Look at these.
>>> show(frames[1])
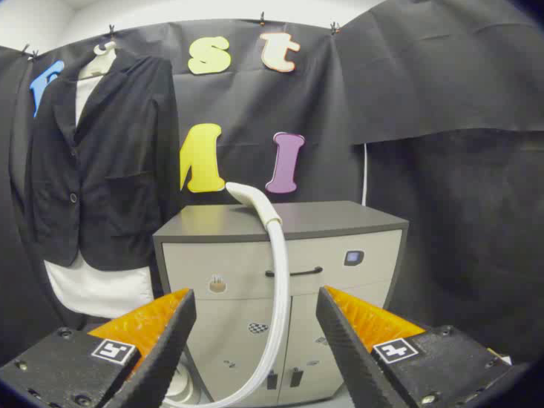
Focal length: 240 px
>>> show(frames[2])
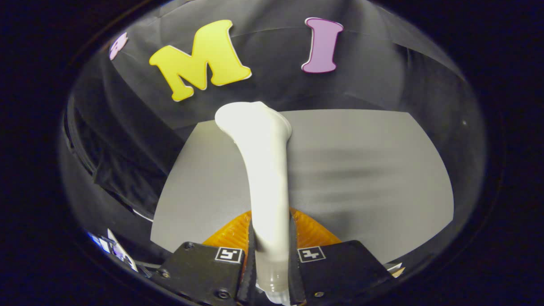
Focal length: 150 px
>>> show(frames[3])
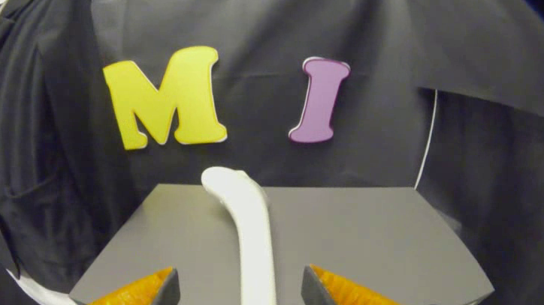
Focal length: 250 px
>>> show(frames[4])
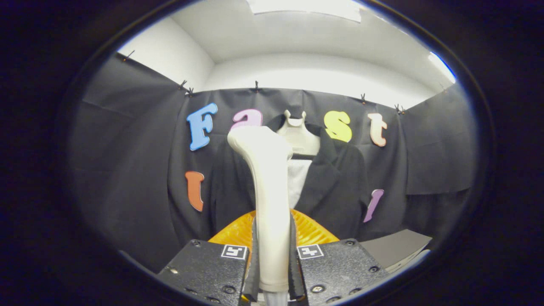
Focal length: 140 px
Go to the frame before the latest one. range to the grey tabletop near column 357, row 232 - 30.8cm
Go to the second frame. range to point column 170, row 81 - 39.7cm
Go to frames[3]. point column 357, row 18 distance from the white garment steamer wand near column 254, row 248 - 73.1cm
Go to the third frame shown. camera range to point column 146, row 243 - 27.3cm
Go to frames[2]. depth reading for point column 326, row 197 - 16.1cm
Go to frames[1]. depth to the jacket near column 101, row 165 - 42.0cm
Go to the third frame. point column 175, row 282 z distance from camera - 11.7cm
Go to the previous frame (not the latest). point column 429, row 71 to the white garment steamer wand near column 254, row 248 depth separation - 28.8cm
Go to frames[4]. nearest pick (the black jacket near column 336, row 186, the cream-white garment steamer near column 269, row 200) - The cream-white garment steamer
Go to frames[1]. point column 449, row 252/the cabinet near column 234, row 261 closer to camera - The cabinet near column 234, row 261
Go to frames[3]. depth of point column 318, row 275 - 12.2cm
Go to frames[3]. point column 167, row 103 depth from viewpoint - 61.7cm
